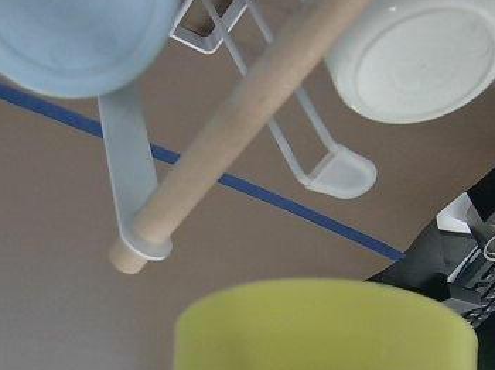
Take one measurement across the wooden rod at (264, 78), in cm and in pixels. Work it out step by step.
True size ≈ 1.3 cm
Edges: (252, 68), (287, 98)
Size in pixels = √((287 − 252)² + (98 − 68)²) = 46 px
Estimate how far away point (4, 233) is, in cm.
44.5
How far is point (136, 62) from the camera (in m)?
0.174
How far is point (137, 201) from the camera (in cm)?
23.0
